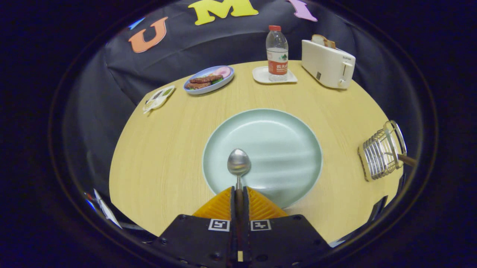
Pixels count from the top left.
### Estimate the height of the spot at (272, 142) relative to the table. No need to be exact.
about 0.00 m

